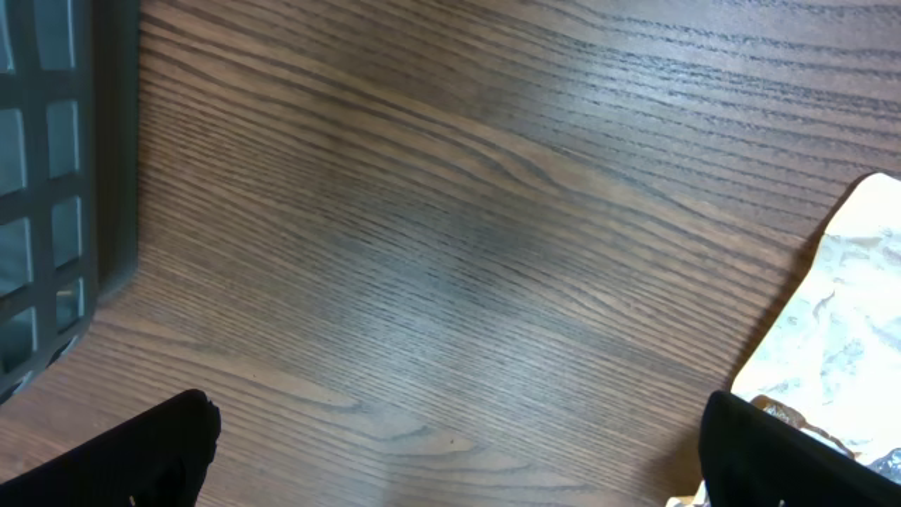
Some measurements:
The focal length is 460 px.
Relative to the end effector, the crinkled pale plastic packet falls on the right.
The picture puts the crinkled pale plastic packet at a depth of 19 centimetres.
